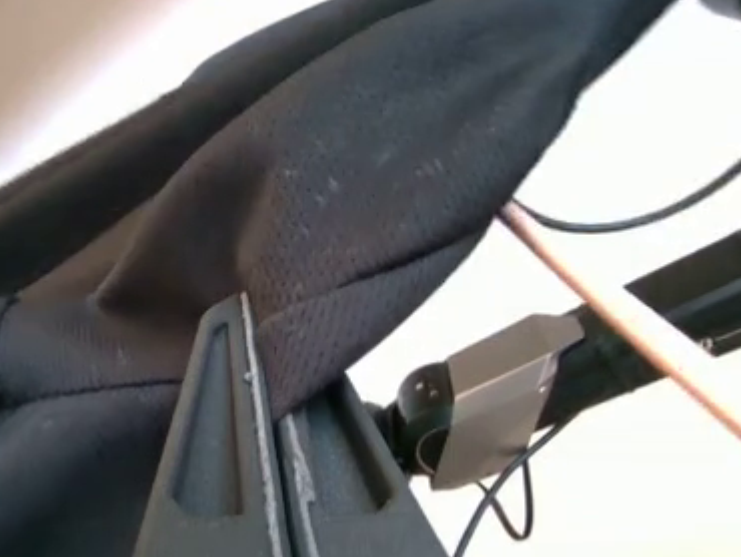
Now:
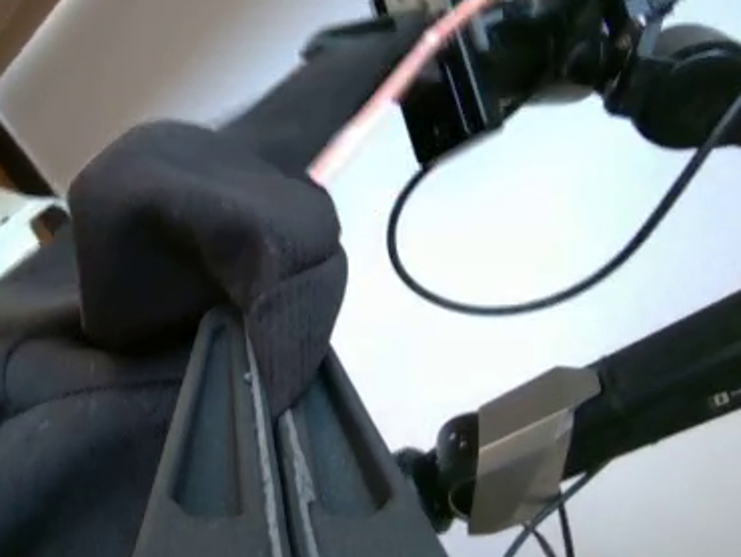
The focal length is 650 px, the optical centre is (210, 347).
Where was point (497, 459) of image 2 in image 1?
[474, 406]
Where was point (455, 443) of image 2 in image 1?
[423, 393]
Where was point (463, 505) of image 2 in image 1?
[431, 459]
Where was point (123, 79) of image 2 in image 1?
[41, 26]
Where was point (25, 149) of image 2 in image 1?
out of view
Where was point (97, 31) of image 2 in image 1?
out of view
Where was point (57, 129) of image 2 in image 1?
out of view
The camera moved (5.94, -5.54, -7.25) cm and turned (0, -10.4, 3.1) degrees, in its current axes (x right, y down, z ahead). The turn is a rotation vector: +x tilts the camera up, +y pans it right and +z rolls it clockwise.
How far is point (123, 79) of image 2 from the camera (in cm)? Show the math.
Match in image 1: (41, 26)
Lens distortion: small
With the camera's turn undone = (41, 26) rotated by (0, 10.4, -3.1) degrees = (146, 42)
Parallax in y = 42 − 79 = -37 px
Pixels from centre = 42 − 347 = -305 px
Depth = (focal length × move down − pixels from centre × move ahead) ÷ parallax = (650 × (-5.54) − (-305) × (-7.25)) ÷ (-37) = (-3601 − 2211.25) ÷ (-37) = -5812.25 ÷ (-37) = 157.1 cm
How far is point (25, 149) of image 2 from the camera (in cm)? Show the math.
Match in image 1: out of view, so can't triangulate
Depth by eye ≈ 173.6 cm
